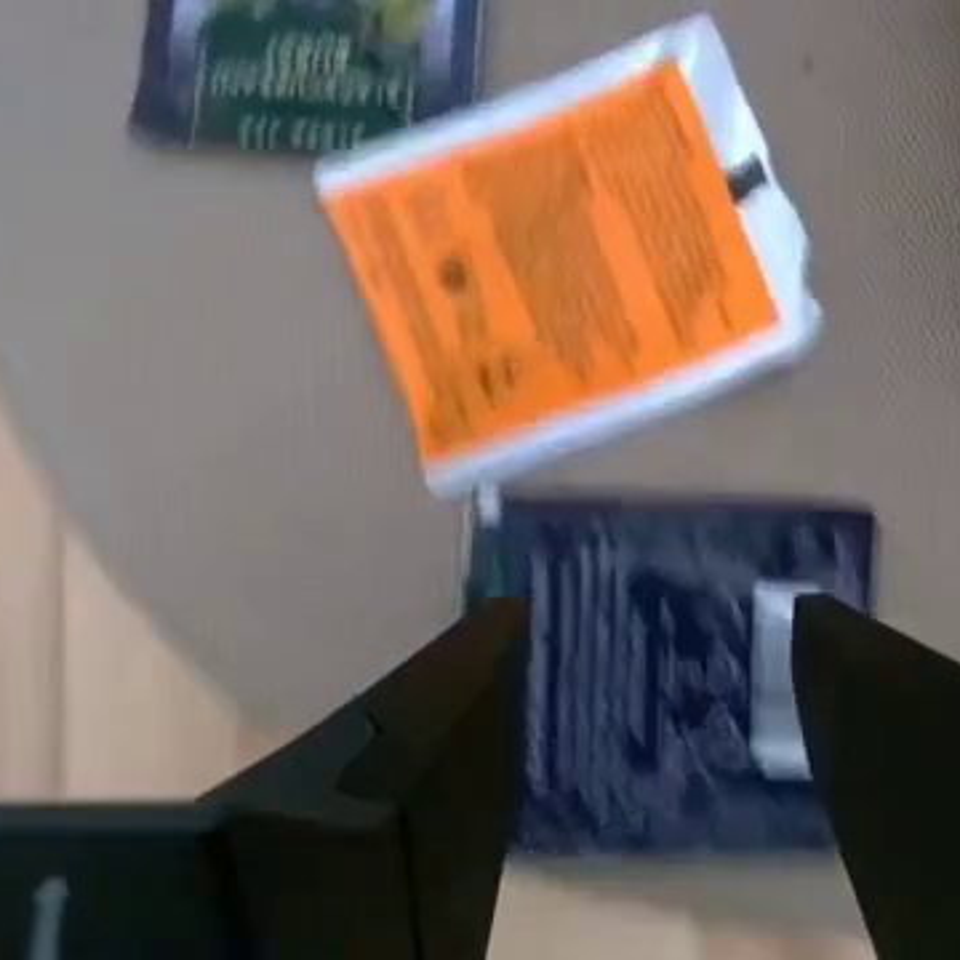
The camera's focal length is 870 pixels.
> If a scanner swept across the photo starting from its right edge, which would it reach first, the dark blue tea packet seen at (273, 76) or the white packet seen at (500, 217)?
The white packet
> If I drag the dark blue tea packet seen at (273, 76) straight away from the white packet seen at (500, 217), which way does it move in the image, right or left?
Left
